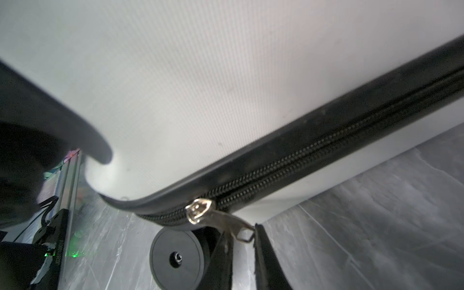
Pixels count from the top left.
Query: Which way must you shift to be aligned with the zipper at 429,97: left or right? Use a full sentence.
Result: The zipper at 429,97 lies to the gripper's right.
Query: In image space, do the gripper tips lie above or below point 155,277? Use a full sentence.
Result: In the shot, the gripper tips are above point 155,277.
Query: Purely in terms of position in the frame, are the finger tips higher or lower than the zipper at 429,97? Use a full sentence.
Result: In the frame, the finger tips appear lower than the zipper at 429,97.
